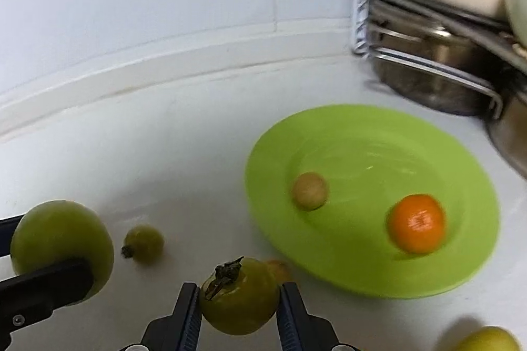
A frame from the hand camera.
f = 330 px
**Consider two statements: the small tan fruit located at (x=309, y=189) is to the right of the small green fruit located at (x=143, y=244), and the small tan fruit located at (x=309, y=189) is to the left of the small green fruit located at (x=143, y=244). Which statement fails, the second claim or the first claim?
Options: the first claim | the second claim**
the second claim

**In a Ken Burns effect going from the small tan fruit located at (x=309, y=189) to the small green fruit located at (x=143, y=244), does the view drift left or right?
Options: right | left**
left

